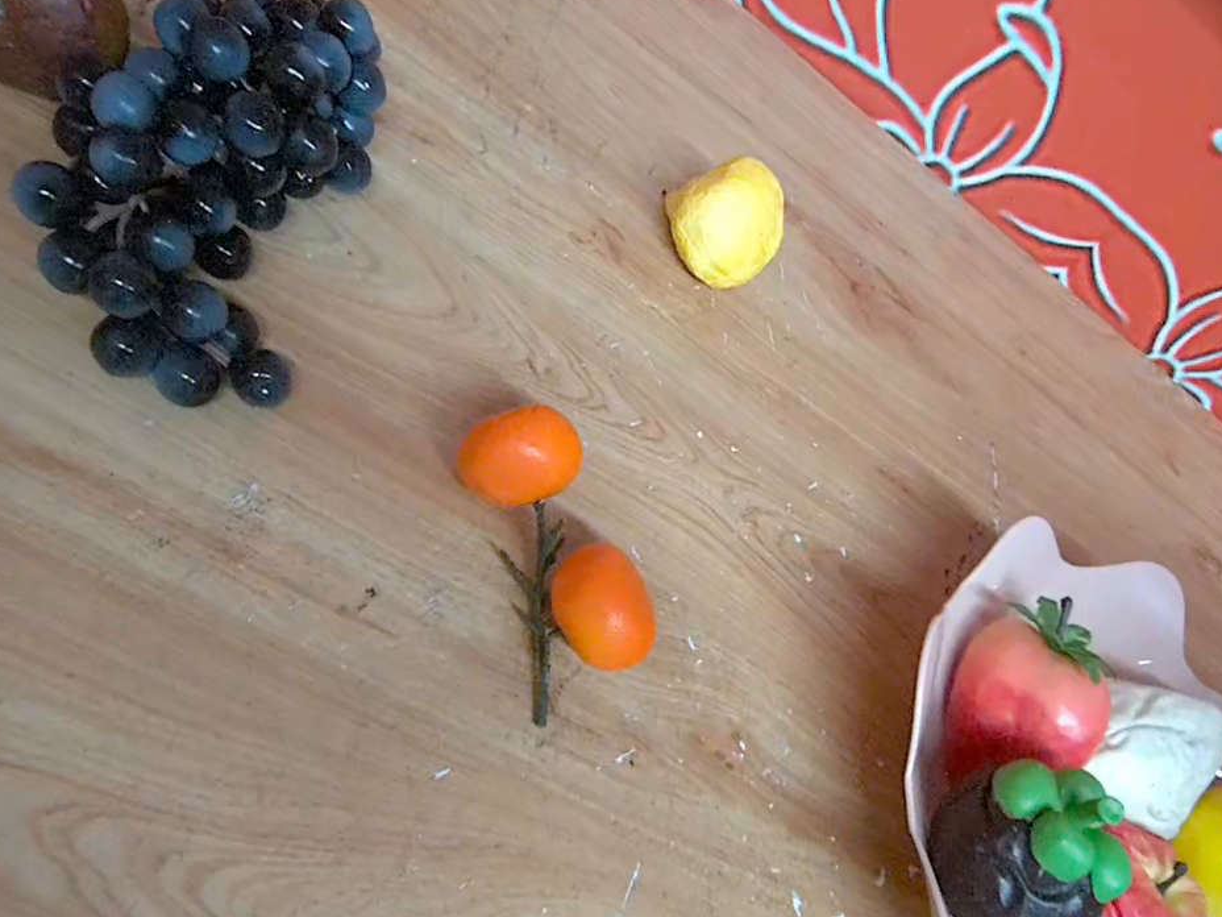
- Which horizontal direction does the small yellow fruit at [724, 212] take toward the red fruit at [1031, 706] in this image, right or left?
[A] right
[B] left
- A
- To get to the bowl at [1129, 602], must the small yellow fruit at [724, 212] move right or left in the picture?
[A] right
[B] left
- A
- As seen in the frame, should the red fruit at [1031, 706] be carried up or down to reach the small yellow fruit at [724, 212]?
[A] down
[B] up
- B
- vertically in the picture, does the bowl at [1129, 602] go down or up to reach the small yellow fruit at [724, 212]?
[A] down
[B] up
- B
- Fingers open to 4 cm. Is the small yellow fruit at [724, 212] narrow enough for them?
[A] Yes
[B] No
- B
